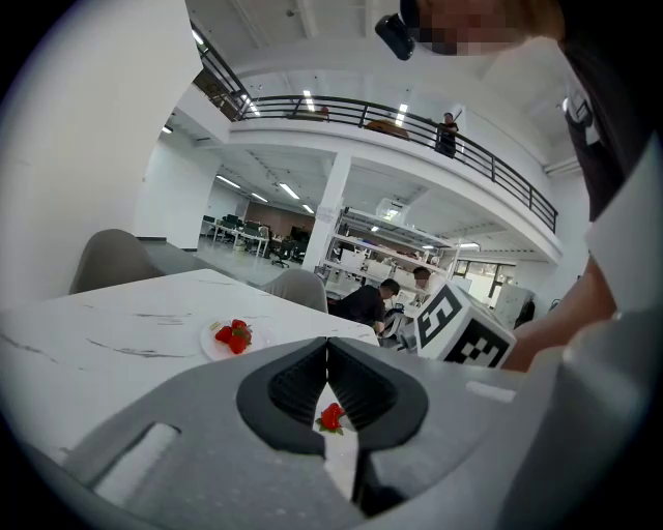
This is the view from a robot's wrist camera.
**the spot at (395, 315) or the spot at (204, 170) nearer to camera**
The spot at (395, 315).

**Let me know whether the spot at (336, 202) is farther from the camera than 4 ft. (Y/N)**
Y.

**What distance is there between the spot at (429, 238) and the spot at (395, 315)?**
4.1 ft.

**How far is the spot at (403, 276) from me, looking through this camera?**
7.3 ft.

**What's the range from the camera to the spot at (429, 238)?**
7.0 ft.

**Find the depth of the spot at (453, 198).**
6.9 ft.

